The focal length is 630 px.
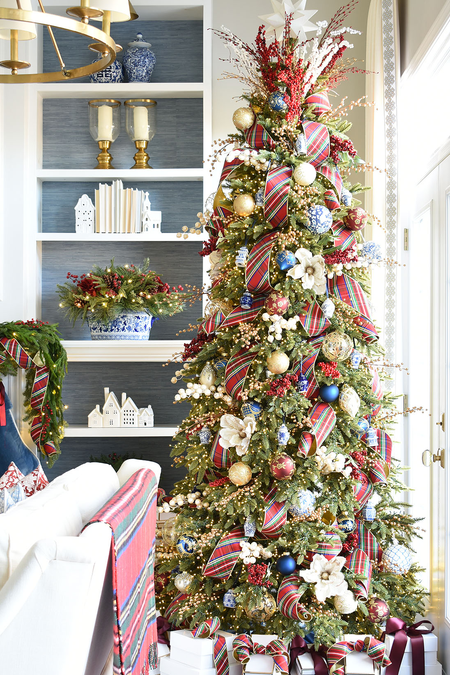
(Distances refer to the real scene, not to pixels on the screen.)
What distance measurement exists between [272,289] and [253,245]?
0.18 metres

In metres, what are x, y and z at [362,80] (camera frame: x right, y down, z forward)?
(0.76, -1.41, 3.50)

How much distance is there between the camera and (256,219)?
7.86ft

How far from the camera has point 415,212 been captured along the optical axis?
295cm

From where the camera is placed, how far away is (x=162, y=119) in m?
3.73

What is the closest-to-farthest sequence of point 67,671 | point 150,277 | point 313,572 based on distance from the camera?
point 67,671, point 313,572, point 150,277

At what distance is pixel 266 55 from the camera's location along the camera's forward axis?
2.40 metres

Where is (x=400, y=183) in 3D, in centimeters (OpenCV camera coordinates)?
(80, -70, 287)

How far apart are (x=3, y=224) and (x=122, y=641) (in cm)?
259

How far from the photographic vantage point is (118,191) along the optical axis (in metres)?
3.50

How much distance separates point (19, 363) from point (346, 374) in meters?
1.66

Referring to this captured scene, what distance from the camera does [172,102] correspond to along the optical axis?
12.2 feet

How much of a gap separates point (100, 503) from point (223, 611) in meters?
0.85

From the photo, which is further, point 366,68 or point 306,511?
point 366,68

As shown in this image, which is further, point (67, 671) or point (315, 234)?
point (315, 234)

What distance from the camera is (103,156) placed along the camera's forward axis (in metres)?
3.58

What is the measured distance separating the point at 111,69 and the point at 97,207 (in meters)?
0.77

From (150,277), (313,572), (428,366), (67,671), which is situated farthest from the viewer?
(150,277)

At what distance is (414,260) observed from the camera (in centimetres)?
295

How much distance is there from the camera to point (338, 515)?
2397mm

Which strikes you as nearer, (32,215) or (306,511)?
(306,511)

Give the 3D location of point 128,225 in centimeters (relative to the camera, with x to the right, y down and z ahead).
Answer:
(-54, -62, 350)

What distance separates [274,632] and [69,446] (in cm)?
180
